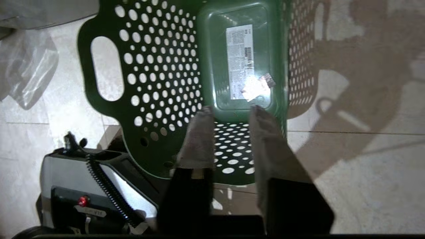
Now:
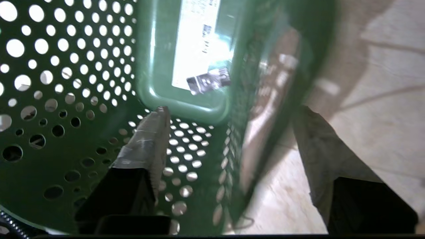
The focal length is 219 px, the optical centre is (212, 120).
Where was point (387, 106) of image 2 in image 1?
[378, 78]
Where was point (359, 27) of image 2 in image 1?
[330, 26]
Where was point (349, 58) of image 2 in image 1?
[331, 48]
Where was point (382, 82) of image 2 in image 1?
[364, 60]
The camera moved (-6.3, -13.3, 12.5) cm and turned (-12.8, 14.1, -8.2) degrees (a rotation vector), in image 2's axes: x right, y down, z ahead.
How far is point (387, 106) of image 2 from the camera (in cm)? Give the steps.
Match in image 1: (378, 78)
Lens distortion: small
With the camera's turn undone = (378, 78) rotated by (12.8, -14.1, 8.2) degrees = (318, 53)
Disparity in x = 318 - 387 = -69 px
Pixels from centre = 318 - 212 = 106 px
Depth = (focal length * move right - pixels from centre * move ahead) / disparity = (219 * (-6.3) - 106 * 12.5) / (-69) = (-1379.7 - 1325) / (-69) = -2704.7 / (-69) = 39.2 cm
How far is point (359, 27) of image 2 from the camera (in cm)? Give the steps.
Match in image 1: (330, 26)
Lens distortion: small
With the camera's turn undone = (330, 26) rotated by (12.8, -14.1, 8.2) degrees = (292, -9)
Disparity in x = 292 - 359 = -67 px
Pixels from centre = 292 - 212 = 80 px
Depth = (focal length * move right - pixels from centre * move ahead) / disparity = (219 * (-6.3) - 80 * 12.5) / (-67) = (-1379.7 - 1000) / (-67) = -2379.7 / (-67) = 35.5 cm
